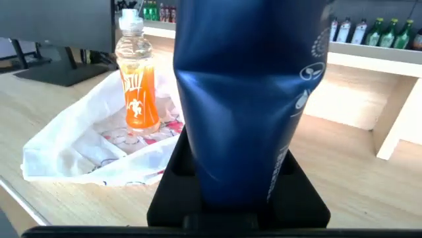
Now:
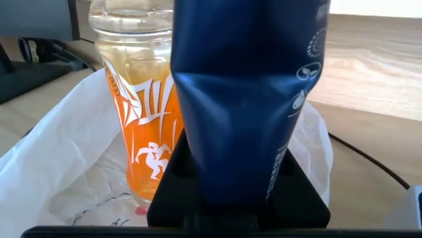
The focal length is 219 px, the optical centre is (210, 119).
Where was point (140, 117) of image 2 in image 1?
[126, 87]
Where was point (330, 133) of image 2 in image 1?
hidden
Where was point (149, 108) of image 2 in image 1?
[130, 83]
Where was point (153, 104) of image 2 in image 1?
[131, 82]
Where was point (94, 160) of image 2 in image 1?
[111, 112]
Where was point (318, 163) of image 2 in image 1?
hidden
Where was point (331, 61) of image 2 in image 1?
hidden
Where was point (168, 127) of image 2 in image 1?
[138, 93]
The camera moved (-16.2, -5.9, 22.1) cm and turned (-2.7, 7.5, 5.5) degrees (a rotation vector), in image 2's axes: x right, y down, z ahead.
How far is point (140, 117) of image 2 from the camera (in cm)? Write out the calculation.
In image 1: (126, 87)
Lens distortion: small
Without the rotation = (126, 87) rotated by (2.7, -7.5, -5.5) degrees = (87, 84)
Disparity in x = 87 - 140 = -53 px
Pixels from centre = 87 - 210 = -123 px
Depth = (focal length × move right - pixels from centre × move ahead) / disparity = (219 × (-16.2) - (-123) × 22.1) / (-53) = (-3547.8 - (-2718.3)) / (-53) = -829.5 / (-53) = 15.7 cm
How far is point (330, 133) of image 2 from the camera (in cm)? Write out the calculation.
In image 1: hidden, so can't triangulate
Depth by eye ≈ 32.8 cm
